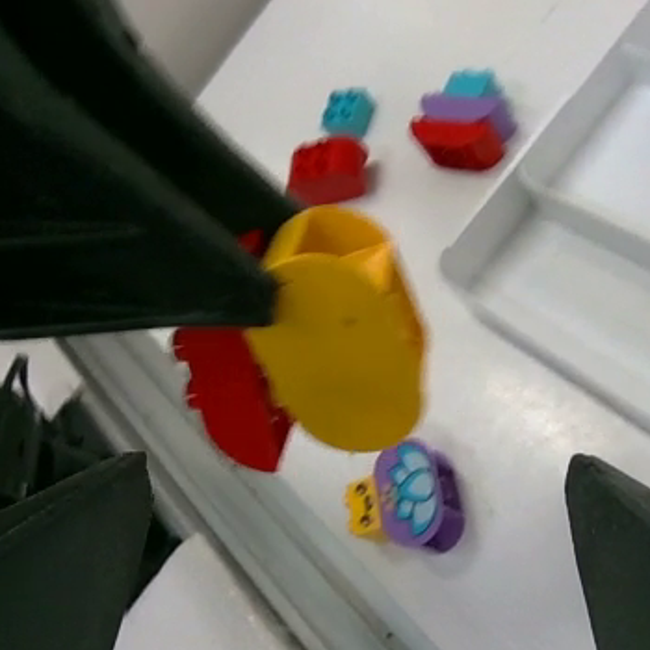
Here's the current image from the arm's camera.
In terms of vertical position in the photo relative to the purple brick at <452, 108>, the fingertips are further down.
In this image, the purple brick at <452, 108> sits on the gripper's right.
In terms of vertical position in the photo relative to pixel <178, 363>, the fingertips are further down.
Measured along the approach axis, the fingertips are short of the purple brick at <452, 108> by 37.2 cm.
